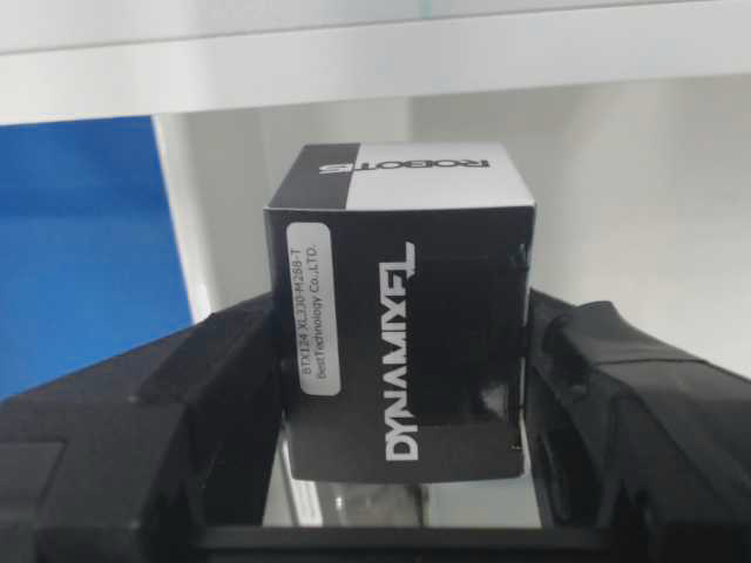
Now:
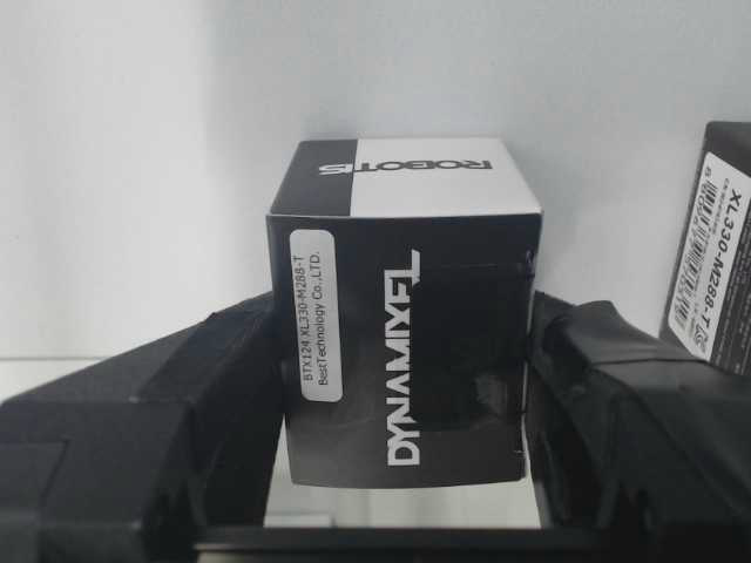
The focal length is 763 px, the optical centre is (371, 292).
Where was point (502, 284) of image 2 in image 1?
moved
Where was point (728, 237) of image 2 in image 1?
out of view
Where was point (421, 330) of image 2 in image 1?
moved
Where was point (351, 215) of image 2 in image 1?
moved
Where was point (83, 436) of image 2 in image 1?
on the gripper
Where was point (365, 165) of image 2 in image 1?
moved
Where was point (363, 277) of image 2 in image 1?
moved
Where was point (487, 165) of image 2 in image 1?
moved
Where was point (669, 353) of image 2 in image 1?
on the gripper
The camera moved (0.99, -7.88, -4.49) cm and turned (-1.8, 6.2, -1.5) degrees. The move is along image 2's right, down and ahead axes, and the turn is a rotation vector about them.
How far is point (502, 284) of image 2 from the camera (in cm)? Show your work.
In image 1: it moved, so can't triangulate
Estimated depth: about 12.8 cm
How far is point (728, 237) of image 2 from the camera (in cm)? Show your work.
In image 1: out of view, so can't triangulate
Estimated depth: about 16.2 cm
